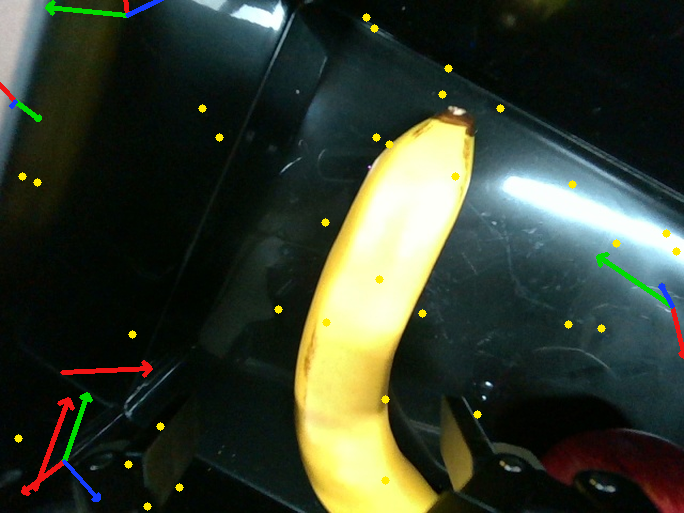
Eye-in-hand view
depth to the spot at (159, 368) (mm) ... 207
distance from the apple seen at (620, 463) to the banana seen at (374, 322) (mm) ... 104
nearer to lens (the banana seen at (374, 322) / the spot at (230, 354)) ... banana seen at (374, 322)
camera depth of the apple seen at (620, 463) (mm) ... 149
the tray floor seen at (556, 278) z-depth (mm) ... 174
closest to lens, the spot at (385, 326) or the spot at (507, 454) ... spot at (507, 454)
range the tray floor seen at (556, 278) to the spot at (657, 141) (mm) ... 64
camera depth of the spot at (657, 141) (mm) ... 130
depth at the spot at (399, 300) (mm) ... 143
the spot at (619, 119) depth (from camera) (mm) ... 129
